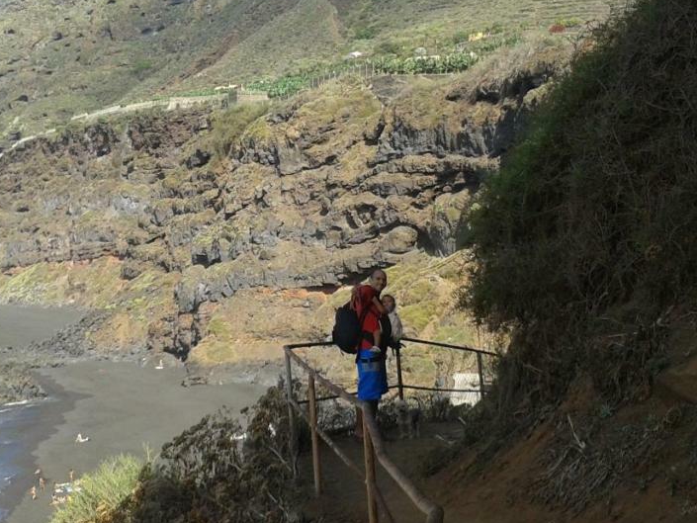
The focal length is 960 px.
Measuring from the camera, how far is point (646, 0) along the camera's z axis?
27.0 ft

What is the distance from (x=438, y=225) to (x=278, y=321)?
22.0ft

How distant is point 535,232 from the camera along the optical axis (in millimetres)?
7772

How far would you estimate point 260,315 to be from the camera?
3503 cm

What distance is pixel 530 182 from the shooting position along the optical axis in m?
7.89

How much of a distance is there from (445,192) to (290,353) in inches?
1061

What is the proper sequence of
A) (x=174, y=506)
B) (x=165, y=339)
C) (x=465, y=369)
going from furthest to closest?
(x=165, y=339)
(x=465, y=369)
(x=174, y=506)

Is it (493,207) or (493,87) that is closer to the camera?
(493,207)

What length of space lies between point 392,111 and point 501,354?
1216 inches

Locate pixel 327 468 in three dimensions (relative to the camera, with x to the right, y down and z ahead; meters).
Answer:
(-0.18, 1.74, 8.00)

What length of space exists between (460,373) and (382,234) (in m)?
17.4

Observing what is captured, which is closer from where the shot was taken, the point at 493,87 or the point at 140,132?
the point at 493,87

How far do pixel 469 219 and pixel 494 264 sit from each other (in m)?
0.95

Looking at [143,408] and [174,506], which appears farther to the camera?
[143,408]

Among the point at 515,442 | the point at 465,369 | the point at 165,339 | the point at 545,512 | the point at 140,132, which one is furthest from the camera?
the point at 140,132

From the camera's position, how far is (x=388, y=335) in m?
8.05

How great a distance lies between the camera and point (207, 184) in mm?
53334

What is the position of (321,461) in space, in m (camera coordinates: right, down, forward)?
(-0.23, 1.71, 8.16)

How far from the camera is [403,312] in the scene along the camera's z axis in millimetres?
26937

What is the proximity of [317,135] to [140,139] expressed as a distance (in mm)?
30845

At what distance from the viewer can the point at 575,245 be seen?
7.07m

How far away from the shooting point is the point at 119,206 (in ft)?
217

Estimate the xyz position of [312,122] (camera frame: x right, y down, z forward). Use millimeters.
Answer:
(-1623, -6249, 43091)
